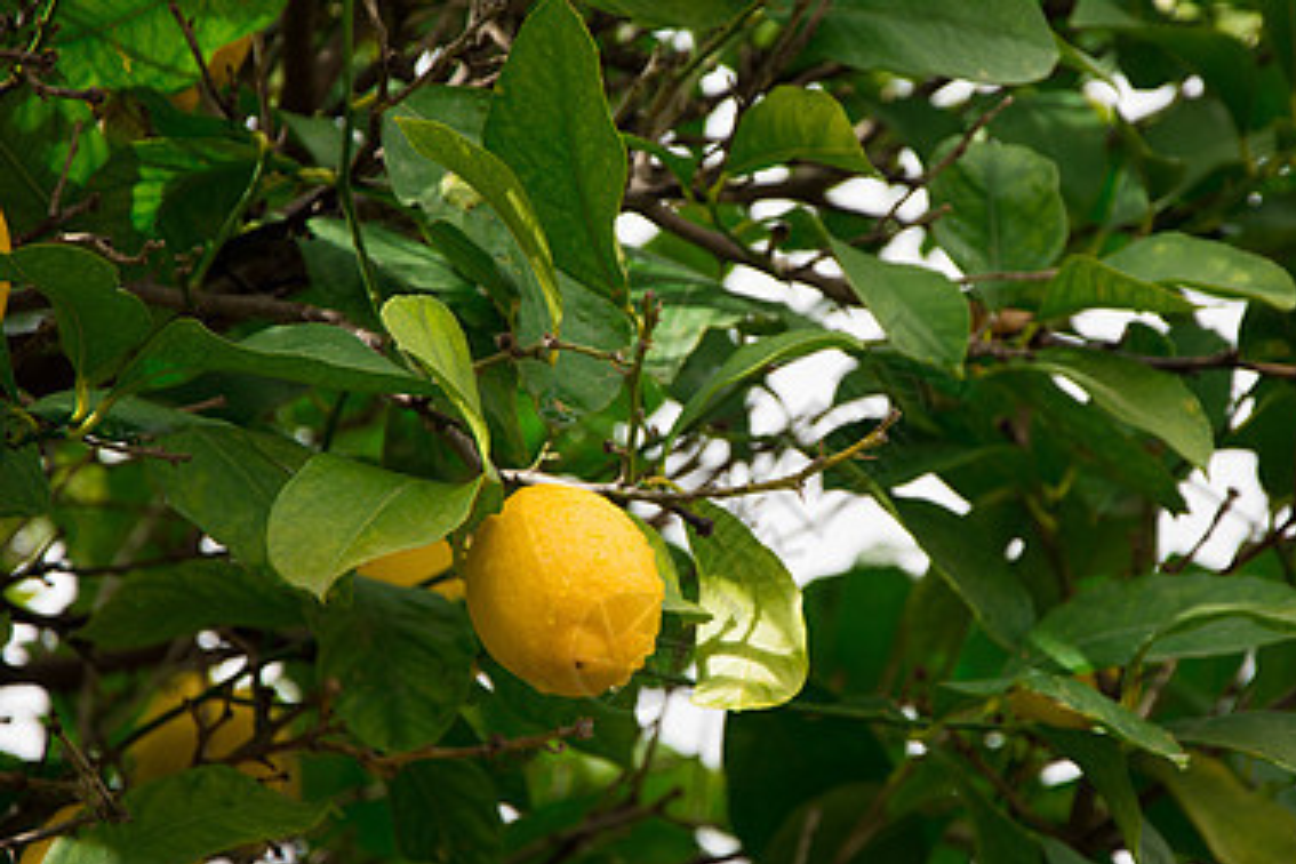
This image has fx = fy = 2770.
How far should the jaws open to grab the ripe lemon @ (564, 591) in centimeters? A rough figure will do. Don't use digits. Six centimetres
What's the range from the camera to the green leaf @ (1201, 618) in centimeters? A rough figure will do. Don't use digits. Ninety-two centimetres
